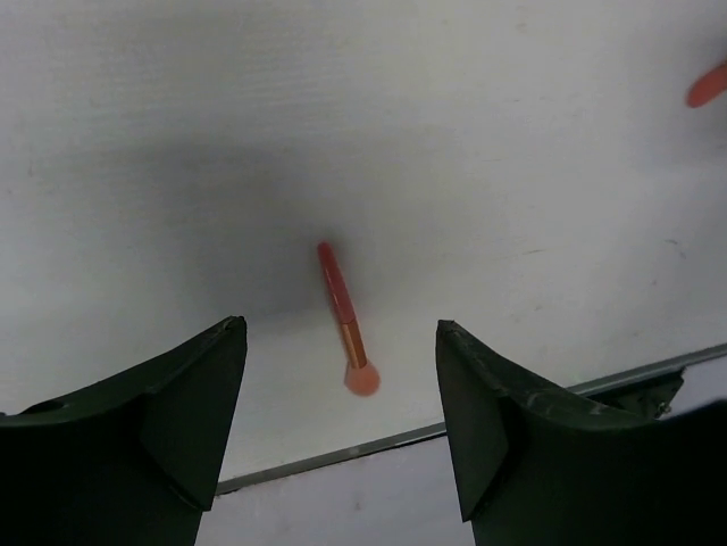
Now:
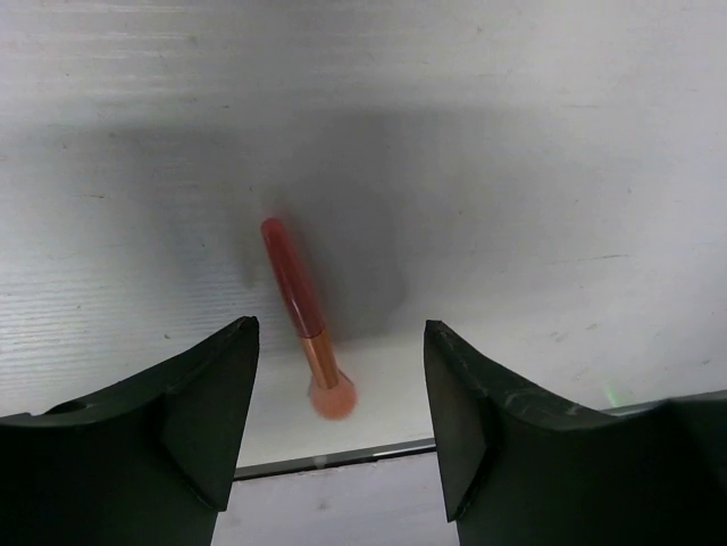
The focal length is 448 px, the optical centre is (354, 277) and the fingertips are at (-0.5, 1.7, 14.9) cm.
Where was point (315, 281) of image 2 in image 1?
[347, 281]
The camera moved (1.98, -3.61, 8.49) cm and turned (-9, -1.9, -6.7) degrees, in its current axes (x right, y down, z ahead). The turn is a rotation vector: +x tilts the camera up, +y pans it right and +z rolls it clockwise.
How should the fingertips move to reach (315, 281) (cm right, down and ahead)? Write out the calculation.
Same point in image 1: (347, 281)
Lens distortion: small
Corrected for the turn = (347, 281) rotated by (9, 1.9, 6.7) degrees = (366, 210)
Parallax in y = 210 - 281 = -71 px
Pixels from centre = 210 - 277 = -67 px
Depth = (focal length * move down - pixels from centre * move ahead) / parallax = (448 * (-3.61) - (-67) * 8.49) / (-71) = (-1617.28 - (-568.83)) / (-71) = -1048.45 / (-71) = 14.8 cm
Right of the camera = (x - centre x) * depth / focal length = (315 - 354) * 14.8 / 448 = -1.3 cm
Down from the camera = (y - centre y) * depth / focal length = (281 - 277) * 14.8 / 448 = 0.1 cm
Offset = (right, down, depth) - fingertips = (-1.3, 0.1, 14.8) - (-0.5, 1.7, 14.9) = (-0.8, -1.6, -0.1) cm
Is that point where the fingertips would close? maybe
